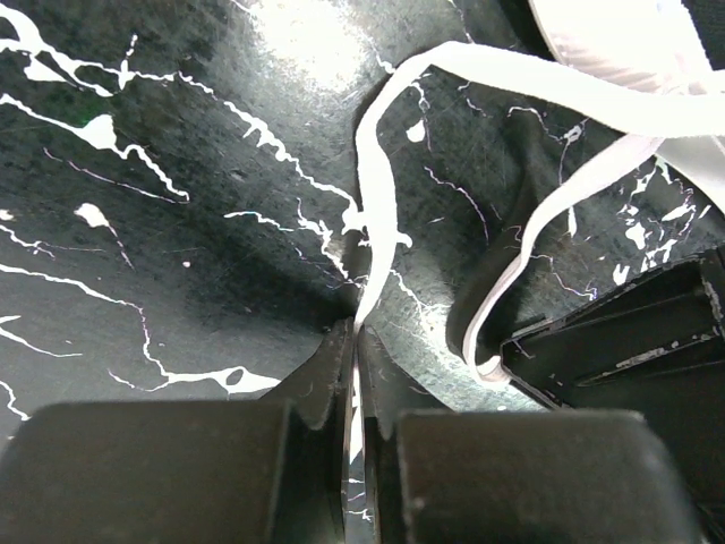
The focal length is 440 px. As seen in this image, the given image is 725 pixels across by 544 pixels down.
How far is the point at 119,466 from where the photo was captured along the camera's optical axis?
0.032 meters

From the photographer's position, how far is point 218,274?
0.129 m

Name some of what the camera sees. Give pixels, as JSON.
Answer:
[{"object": "white lace", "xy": [378, 205]}]

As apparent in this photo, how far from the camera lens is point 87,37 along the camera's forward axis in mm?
95

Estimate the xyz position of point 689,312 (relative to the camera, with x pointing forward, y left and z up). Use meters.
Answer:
(0.120, -0.089, -0.010)

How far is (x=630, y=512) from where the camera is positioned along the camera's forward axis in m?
0.030

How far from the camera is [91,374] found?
130 millimetres

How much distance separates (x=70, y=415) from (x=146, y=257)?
0.310 feet

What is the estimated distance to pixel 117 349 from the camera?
0.423ft

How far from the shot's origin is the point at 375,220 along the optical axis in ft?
0.446

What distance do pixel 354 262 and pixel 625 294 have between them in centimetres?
8.6

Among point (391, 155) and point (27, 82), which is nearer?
point (27, 82)

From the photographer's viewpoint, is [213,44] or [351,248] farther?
[351,248]

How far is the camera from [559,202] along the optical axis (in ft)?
0.476

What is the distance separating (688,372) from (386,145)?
102 millimetres

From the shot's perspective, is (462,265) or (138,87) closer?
(138,87)

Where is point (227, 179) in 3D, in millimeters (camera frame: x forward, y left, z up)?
(118, 37, 26)

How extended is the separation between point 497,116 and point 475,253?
46 mm
